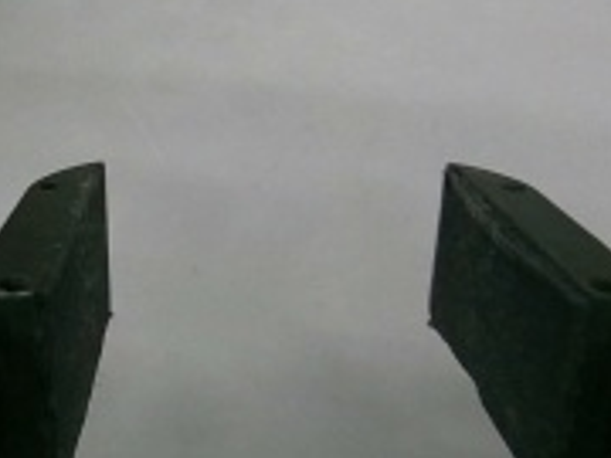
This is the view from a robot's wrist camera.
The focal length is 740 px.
From the viewpoint of this photo, pixel [140, 252] is 0.136 meters away.
From the viewpoint of this photo, pixel [320, 137] is 0.155 meters away.
A string stretched from pixel [140, 252] to pixel [320, 137] would measure 0.046 meters.
Comparing pixel [286, 113] with pixel [235, 418], the object at greater depth is pixel [286, 113].
The scene depth at pixel [531, 62] is 0.173 meters.
